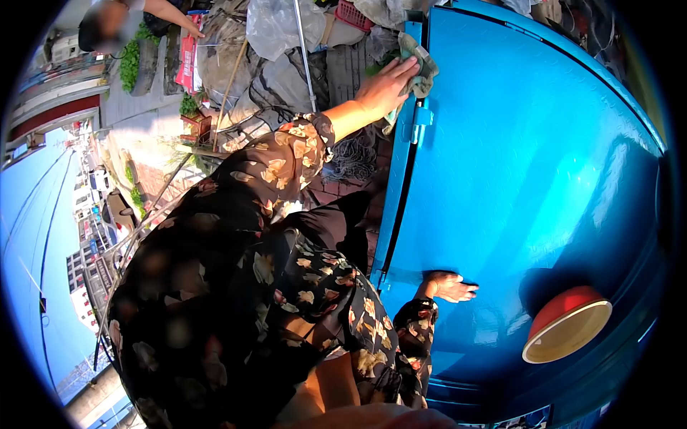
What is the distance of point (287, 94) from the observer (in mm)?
939

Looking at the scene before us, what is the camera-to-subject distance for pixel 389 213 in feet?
1.839

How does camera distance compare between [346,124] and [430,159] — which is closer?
[346,124]

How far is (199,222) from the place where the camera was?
6.23 inches

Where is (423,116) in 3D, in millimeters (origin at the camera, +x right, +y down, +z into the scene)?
(175, -184, 396)

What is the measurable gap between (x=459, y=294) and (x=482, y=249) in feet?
0.550

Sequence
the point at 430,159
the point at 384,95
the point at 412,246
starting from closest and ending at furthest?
1. the point at 384,95
2. the point at 430,159
3. the point at 412,246

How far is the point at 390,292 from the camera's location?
0.691 meters

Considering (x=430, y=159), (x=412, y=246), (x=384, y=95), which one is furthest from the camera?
(x=412, y=246)

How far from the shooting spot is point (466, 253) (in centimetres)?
49.0

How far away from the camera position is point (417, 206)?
49.5 cm

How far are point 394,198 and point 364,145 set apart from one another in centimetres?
64.3

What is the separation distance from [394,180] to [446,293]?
14.67 inches

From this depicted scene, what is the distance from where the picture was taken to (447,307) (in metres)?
0.610

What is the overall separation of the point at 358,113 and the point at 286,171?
16.7 centimetres

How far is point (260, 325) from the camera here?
128 millimetres

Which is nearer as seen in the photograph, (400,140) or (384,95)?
(384,95)

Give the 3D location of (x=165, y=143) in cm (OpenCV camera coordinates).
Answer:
(-156.4, -58.9, 149.8)

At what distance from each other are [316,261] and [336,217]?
0.418 meters

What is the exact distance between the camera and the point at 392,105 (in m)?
0.379

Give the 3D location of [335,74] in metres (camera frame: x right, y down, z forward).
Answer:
(-0.005, -0.620, 0.897)

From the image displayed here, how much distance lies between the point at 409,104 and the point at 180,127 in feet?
6.307
